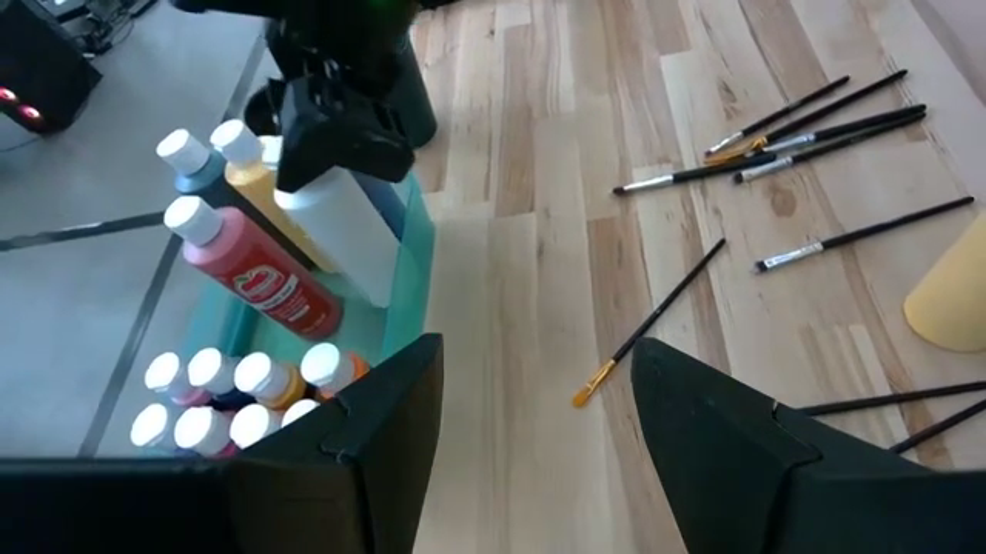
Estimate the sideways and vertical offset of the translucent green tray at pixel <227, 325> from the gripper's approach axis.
24.8 cm to the left / 13.0 cm down

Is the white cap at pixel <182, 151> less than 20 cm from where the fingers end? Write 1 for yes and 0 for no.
0

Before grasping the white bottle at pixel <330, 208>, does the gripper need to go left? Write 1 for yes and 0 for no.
1

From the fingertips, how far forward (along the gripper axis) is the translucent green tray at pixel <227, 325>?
30.0 cm

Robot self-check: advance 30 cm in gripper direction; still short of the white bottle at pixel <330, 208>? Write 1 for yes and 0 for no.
0

